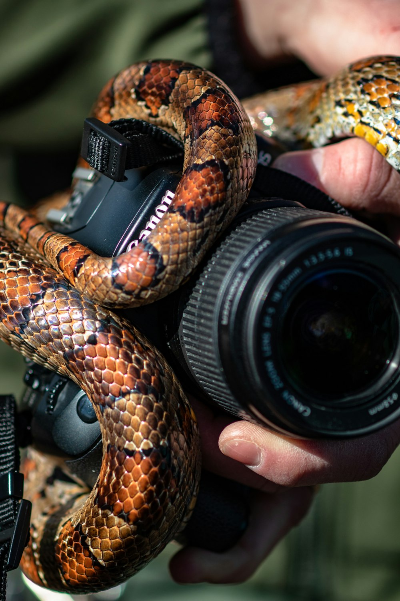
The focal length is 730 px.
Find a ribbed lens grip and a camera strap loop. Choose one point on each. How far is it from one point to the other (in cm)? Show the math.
Ribbed lens grip: pixel (211, 293), depth ≈ 20.9 cm
Camera strap loop: pixel (127, 145), depth ≈ 21.4 cm
Gap in the image plane ≈ 5.0 cm
Depth gap = 21.4 - 20.9 = 0.5 cm
Distance = √(gap in the image plane² + depth gap²) = √(5.0² + 0.5²) = 5.0 cm
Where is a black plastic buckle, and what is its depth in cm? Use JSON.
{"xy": [105, 149], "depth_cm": 21.8}
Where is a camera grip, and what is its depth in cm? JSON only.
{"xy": [217, 514], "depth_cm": 25.6}
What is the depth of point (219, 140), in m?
0.216
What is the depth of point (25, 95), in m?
0.371
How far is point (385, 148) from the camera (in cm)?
25.9
